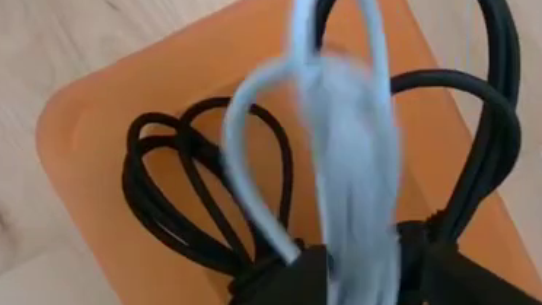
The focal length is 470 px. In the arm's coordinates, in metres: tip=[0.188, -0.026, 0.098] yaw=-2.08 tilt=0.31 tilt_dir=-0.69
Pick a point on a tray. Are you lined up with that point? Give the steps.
Tray: at (79, 136)
Going straight down, the gripper lands at: (369, 255)
Offset right in the image ≈ -0.112 m
Offset up in the image ≈ 0.032 m
Image right, in the arm's axes = (cos(yaw), sin(yaw)) = (cos(-2.08), sin(-2.08)) = (-0.487, -0.873)
Image up, in the arm's axes = (-sin(yaw), cos(yaw)) = (0.873, -0.487)
Move = offset right * image right + offset up * image up = -0.112 * (-0.487, -0.873) + 0.032 * (0.873, -0.487) = (0.082, 0.082) m
New position = tip + move = (0.188, -0.026) + (0.082, 0.082) = (0.270, 0.056) m
Distance to move = sqrt(0.082^2 + 0.082^2) = 0.116 m
Lined up (within 0.02 m)? 0.116 >= 0.02, so no
